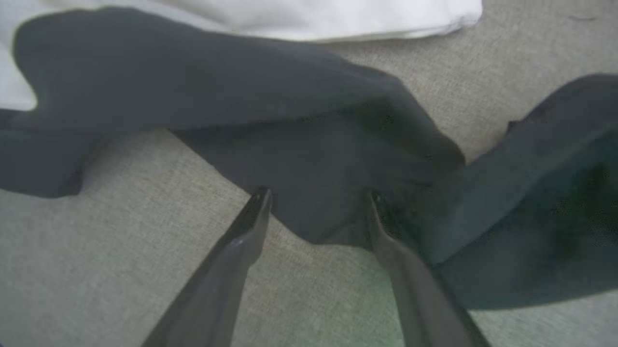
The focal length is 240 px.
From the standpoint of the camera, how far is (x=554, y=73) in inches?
3.98

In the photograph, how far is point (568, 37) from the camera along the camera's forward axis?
10.2cm

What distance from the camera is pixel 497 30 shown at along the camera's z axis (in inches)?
4.16

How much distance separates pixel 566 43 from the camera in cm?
10.2

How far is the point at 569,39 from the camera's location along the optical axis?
0.102 m

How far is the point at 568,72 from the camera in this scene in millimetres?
101
